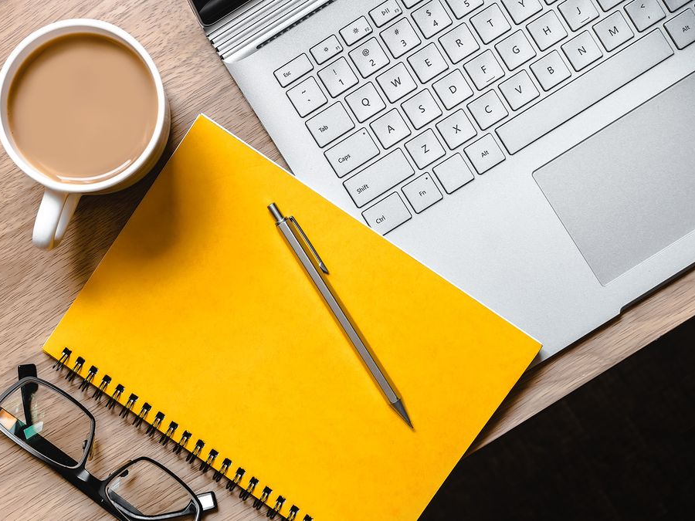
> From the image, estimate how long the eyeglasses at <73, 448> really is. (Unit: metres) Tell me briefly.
0.128 metres.
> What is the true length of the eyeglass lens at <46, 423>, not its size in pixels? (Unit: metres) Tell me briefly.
Roughly 0.052 metres.
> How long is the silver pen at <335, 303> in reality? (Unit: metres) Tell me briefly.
0.141 metres, roughly.
